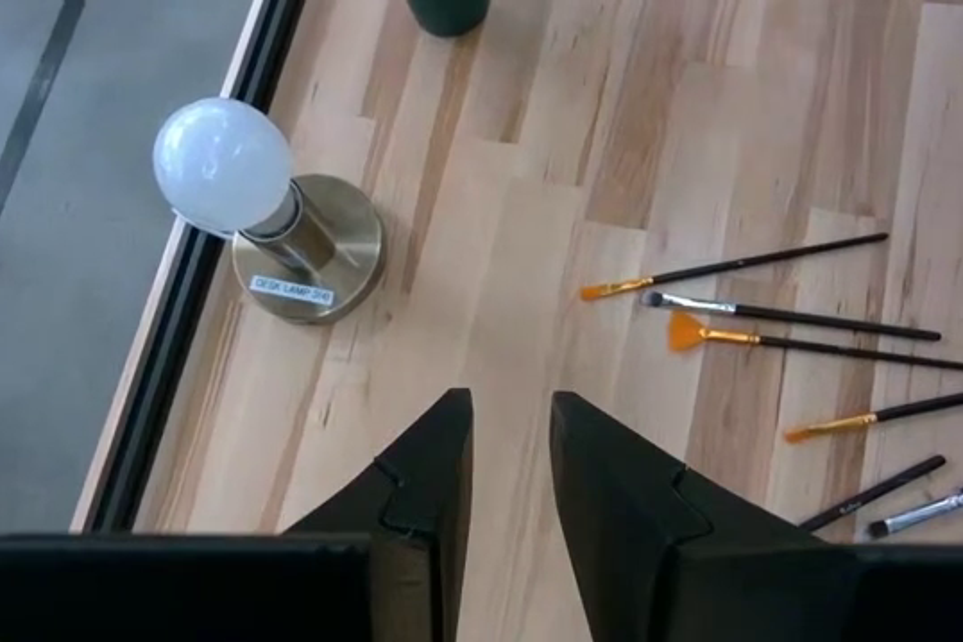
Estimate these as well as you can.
Would cropping away the left half of the photo leave the thin paintbrush at 691,333 in it?
Yes.
If the image were rotated 90 degrees counterclockwise, would the thin paintbrush at 691,333 be below or above the white ball lamp at 301,226?
Above.
Which horizontal direction in the image must a gripper holding the brush at 600,292 go to deliver it to the white ball lamp at 301,226, left or right?
Left.
